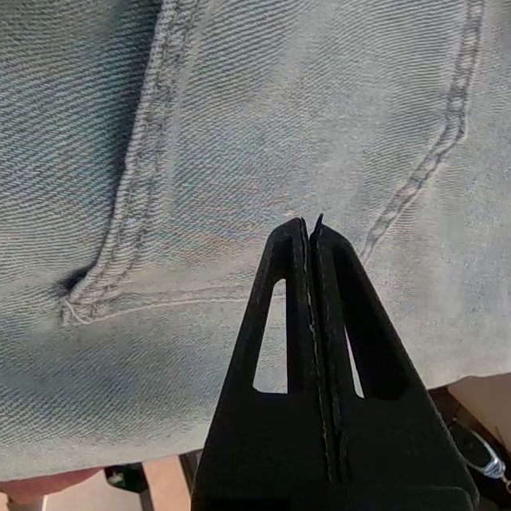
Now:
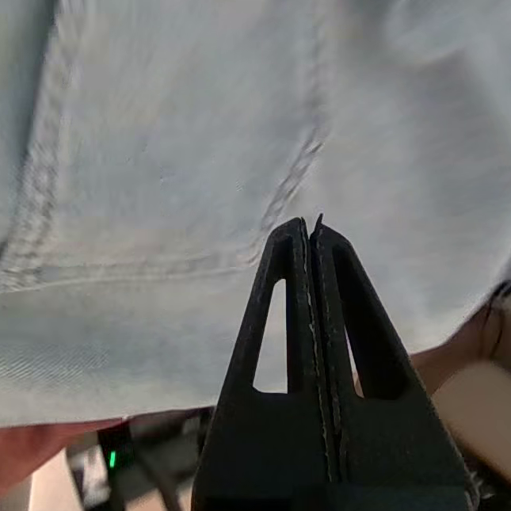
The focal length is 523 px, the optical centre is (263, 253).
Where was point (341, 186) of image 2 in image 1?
[464, 197]
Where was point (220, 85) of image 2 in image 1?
[355, 72]
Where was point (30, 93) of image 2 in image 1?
[131, 81]
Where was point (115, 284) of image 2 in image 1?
[196, 306]
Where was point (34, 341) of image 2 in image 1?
[102, 379]
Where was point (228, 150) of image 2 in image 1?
[351, 153]
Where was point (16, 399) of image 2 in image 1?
[78, 447]
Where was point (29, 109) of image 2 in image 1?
[128, 103]
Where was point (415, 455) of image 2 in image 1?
on the gripper
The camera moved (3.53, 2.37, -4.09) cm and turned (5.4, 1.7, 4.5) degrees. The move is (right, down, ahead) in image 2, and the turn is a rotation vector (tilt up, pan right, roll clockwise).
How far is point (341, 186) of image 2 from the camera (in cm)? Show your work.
Same point in image 1: (464, 197)
Lens distortion: small
Without the rotation = (464, 197) rotated by (-5.4, -1.7, -4.5) degrees = (442, 232)
Disparity in x = 442 - 341 = 101 px
Pixels from centre = 442 - 263 = 179 px
Depth = (focal length × move right - pixels from centre × move ahead) / disparity = (523 × 3.53 - 179 × (-4.09)) / 101 = (1846.19 - (-732.11)) / 101 = 2578.3 / 101 = 25.5 cm
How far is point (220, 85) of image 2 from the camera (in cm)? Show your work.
Same point in image 1: (355, 72)
Lens distortion: small
Without the rotation = (355, 72) rotated by (-5.4, -1.7, -4.5) degrees = (325, 120)
Disparity in x = 325 - 220 = 105 px
Pixels from centre = 325 - 263 = 62 px
Depth = (focal length × move right - pixels from centre × move ahead) / disparity = (523 × 3.53 - 62 × (-4.09)) / 105 = (1846.19 - (-253.58)) / 105 = 2099.77 / 105 = 20.0 cm
